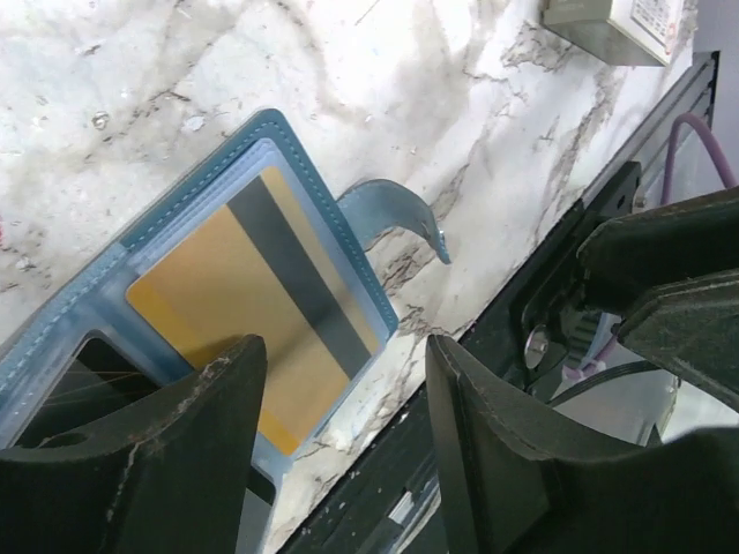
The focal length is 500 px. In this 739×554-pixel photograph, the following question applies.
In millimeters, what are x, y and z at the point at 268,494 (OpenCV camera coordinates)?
(-35, 75, 171)

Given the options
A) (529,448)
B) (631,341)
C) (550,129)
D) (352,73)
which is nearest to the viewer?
(529,448)

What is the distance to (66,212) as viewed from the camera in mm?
113

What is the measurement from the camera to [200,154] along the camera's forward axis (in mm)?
134

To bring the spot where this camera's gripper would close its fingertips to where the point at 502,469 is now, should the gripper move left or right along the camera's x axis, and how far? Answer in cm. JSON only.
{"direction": "right", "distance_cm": 2.6}

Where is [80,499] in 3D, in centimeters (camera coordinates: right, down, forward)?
(-3.1, 2.4, 5.3)

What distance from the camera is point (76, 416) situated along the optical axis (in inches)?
4.66

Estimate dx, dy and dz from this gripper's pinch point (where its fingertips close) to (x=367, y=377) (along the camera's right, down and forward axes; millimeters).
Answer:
(6, 22, 60)

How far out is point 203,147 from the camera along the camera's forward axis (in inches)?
5.27

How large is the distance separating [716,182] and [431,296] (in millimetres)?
519

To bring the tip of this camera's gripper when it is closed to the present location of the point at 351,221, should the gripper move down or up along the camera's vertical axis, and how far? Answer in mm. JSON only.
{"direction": "up", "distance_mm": 41}

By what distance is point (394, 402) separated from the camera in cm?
22.7

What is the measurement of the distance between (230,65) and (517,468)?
0.121 metres

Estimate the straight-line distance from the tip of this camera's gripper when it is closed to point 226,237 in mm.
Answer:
47

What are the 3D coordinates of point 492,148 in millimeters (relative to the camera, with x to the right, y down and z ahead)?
(59, -62, 241)

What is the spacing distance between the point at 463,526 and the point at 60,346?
97 millimetres

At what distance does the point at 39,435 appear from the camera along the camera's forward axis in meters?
0.113

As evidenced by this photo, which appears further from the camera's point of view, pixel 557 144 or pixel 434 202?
pixel 557 144

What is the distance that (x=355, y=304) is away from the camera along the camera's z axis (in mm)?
185

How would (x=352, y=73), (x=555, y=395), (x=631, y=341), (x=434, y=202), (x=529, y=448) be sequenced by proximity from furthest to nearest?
(x=555, y=395) → (x=434, y=202) → (x=352, y=73) → (x=631, y=341) → (x=529, y=448)

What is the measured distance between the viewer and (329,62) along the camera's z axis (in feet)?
0.520

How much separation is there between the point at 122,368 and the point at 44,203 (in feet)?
0.142

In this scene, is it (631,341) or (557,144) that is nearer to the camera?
(631,341)

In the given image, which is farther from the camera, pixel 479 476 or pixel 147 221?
pixel 147 221

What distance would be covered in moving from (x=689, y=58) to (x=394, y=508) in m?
0.474

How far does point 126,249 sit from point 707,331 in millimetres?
134

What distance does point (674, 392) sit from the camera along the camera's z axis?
784mm
